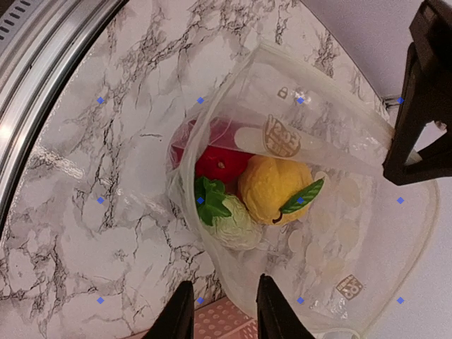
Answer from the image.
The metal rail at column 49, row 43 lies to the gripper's left.
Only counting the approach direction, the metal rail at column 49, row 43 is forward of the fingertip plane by 195 mm.
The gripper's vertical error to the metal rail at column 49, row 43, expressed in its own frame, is 126 mm up.
